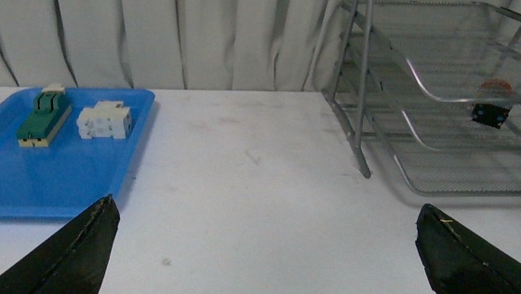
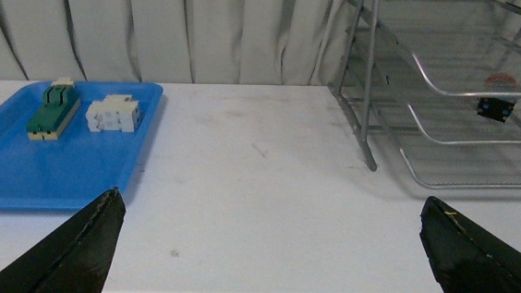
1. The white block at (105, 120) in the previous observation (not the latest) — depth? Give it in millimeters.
579 mm.
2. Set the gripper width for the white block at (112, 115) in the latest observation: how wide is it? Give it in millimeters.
84 mm.
